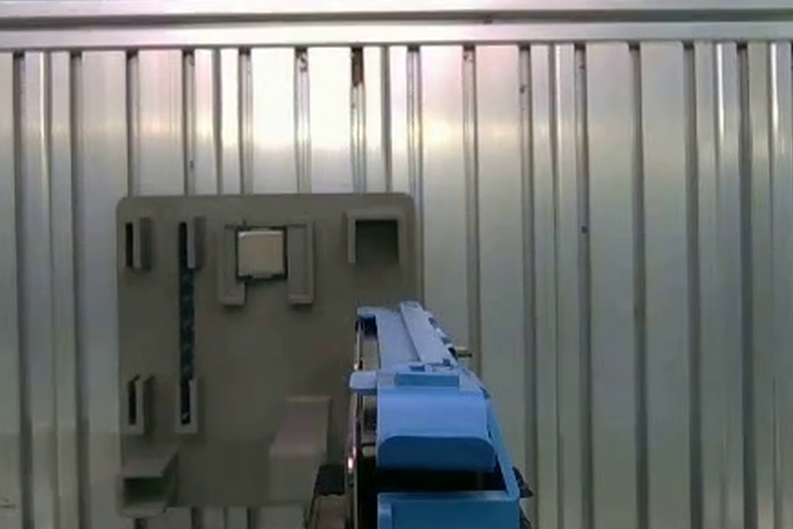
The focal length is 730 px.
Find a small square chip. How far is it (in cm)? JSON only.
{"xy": [265, 252], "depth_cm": 49.8}
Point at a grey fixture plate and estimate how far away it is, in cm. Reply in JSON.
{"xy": [265, 340], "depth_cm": 50.4}
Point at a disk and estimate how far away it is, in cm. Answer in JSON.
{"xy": [425, 493], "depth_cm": 11.4}
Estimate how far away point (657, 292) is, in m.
0.520
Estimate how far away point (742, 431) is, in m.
0.521
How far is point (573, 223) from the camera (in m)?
0.520
